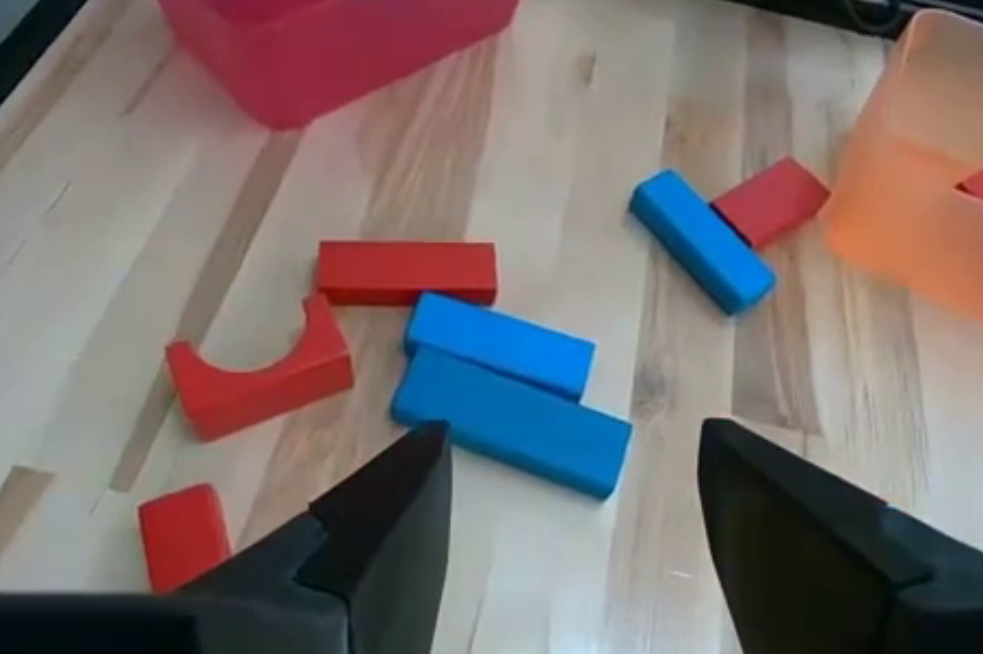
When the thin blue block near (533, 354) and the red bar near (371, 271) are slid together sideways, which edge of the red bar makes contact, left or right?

Right.

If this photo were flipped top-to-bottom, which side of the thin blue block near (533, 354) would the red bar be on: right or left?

Left.

